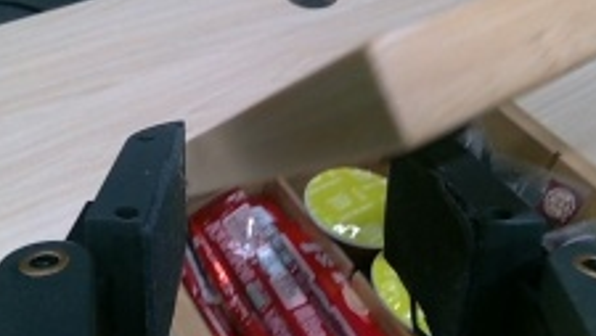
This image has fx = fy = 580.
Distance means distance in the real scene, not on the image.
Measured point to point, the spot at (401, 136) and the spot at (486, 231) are 16 millimeters apart.
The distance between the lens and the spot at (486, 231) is 75 millimeters.
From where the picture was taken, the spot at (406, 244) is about 93 millimeters away.
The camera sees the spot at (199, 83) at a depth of 434 millimeters.
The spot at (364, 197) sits 284 millimeters from the camera.
